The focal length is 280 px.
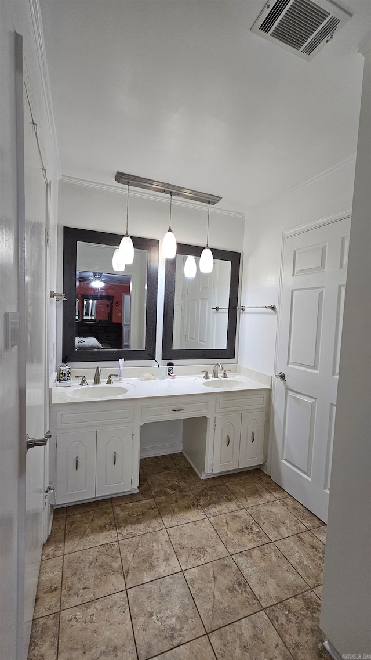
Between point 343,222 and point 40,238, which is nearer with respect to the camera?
point 40,238

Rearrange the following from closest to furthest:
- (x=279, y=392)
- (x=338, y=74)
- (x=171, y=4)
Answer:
(x=171, y=4) < (x=338, y=74) < (x=279, y=392)

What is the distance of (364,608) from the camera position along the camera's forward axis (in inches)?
39.8

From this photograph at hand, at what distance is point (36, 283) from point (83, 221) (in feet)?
4.21

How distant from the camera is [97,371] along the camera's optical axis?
90.3 inches

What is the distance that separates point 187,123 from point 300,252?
1.18m

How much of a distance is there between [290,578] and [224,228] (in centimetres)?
267

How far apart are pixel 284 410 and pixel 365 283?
150 cm

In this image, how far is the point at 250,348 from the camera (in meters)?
2.76

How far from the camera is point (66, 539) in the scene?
1688 mm

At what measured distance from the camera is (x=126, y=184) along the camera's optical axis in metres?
2.28

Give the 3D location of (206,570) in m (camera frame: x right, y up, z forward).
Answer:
(0.11, -1.29, 1.52)

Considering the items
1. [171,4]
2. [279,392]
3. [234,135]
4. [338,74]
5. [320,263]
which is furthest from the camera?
[279,392]

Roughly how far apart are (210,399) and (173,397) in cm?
31

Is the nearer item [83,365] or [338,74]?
[338,74]

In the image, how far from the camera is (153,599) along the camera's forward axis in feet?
4.44

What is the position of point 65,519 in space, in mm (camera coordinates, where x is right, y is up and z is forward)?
(-786, -1239, 1848)

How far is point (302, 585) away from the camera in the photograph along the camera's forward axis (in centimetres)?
146

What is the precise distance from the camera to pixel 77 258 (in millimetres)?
2326

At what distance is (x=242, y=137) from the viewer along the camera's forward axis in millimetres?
1659

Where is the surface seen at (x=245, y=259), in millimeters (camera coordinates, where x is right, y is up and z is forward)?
(607, 715, 2859)

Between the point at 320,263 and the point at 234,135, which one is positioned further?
the point at 320,263

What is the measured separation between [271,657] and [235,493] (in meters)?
1.05
